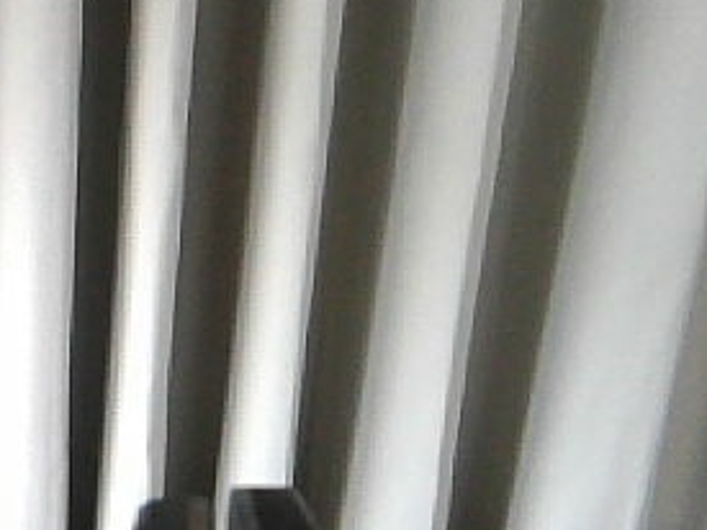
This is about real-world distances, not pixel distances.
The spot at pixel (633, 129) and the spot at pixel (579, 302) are 10.6 centimetres apart.
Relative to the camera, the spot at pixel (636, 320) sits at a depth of 73.8 centimetres.
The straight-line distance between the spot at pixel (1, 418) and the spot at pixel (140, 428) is 8.3 centimetres.
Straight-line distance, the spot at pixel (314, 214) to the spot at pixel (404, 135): 6.6 centimetres.
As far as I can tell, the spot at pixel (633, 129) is 70.5 centimetres from the camera.
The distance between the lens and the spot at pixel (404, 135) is 69.6 centimetres.
